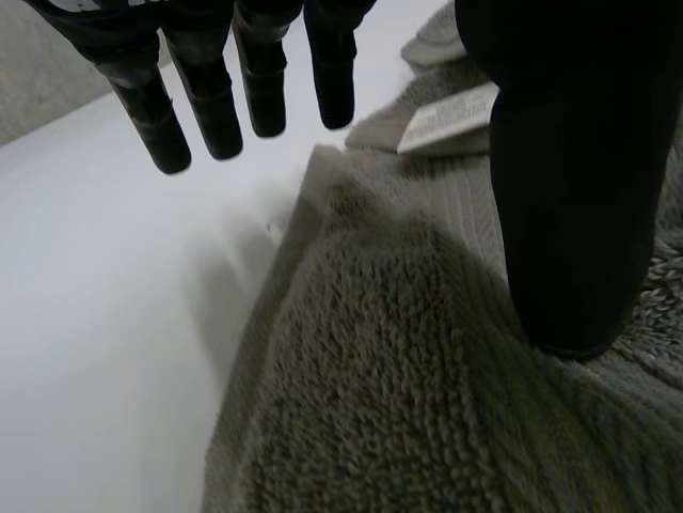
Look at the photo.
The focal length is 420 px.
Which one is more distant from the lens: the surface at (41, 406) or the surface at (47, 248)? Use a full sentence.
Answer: Between the surface at (41, 406) and the surface at (47, 248), the object deeper in the scene is the surface at (47, 248).
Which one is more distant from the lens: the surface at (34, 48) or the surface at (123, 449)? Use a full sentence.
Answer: Between the surface at (34, 48) and the surface at (123, 449), the object deeper in the scene is the surface at (34, 48).
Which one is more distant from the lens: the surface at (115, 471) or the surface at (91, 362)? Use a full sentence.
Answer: Between the surface at (115, 471) and the surface at (91, 362), the object deeper in the scene is the surface at (91, 362).
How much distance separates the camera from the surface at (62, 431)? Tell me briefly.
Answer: The surface at (62, 431) sits 0.265 m from the camera.
